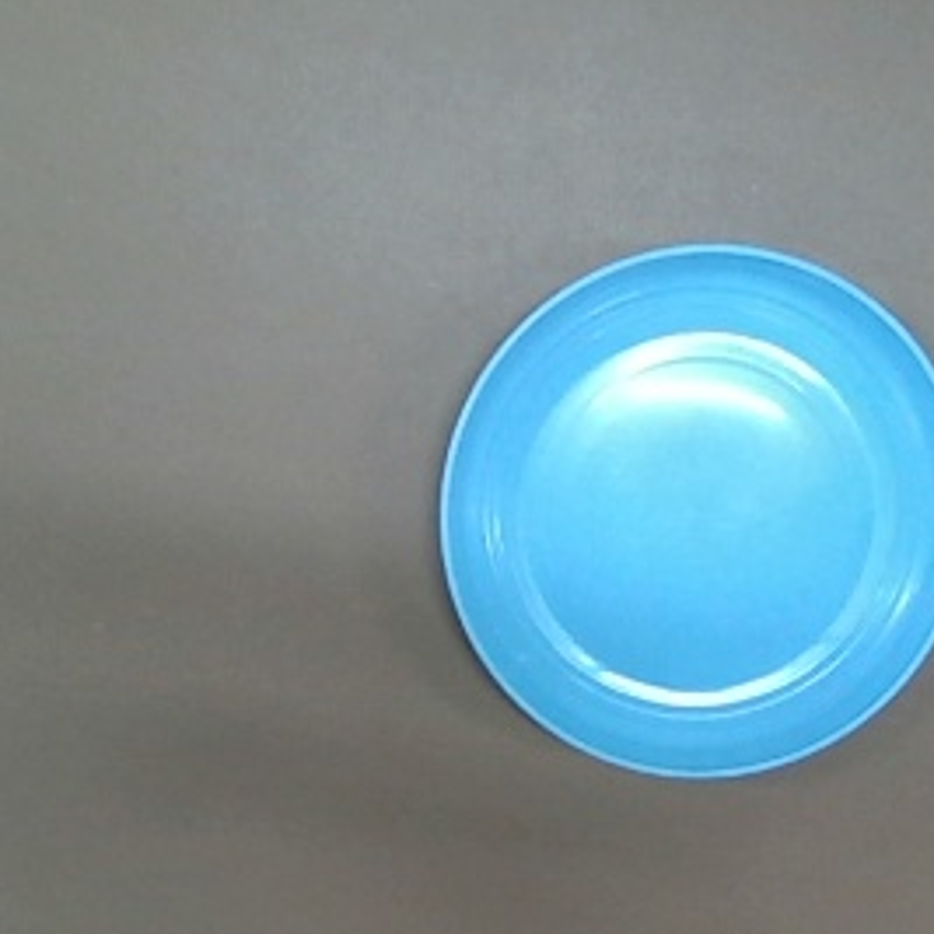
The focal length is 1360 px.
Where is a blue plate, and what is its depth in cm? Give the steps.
Pixel: (704, 473)
Edges: (706, 246), (706, 774)
Span in the image = 774 − 246 = 528 px
True span ≈ 19.7 cm
Depth = focal length × true span / span in the image = 1360 × 19.7 / 528 = 50.7 cm
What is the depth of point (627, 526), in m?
0.516
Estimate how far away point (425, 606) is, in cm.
52.1
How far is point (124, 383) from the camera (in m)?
0.498
